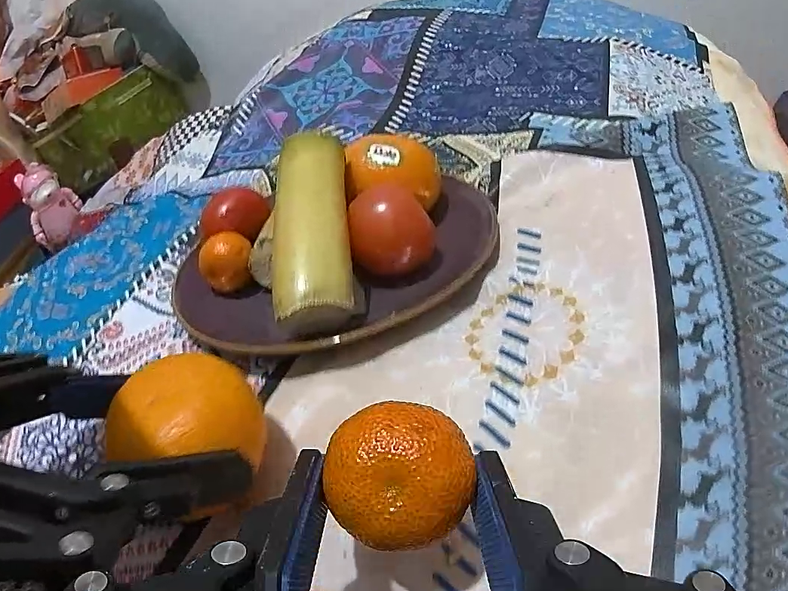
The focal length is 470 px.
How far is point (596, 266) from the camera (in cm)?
20.0
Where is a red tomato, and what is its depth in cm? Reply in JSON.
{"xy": [393, 232], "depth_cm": 22.2}
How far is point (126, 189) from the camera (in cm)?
92.3
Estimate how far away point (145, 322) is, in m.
0.26
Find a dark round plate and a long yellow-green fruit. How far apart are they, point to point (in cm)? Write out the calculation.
Dark round plate: at (234, 324), depth ≈ 23.6 cm
Long yellow-green fruit: at (314, 272), depth ≈ 19.7 cm
Difference in the image plane ≈ 5.3 cm
Depth difference = 23.6 - 19.7 = 3.9 cm
Total distance = √(difference in the image plane² + depth difference²) = √(5.3² + 3.9²) = 6.6 cm
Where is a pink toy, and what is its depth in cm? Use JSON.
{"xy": [53, 204], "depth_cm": 79.5}
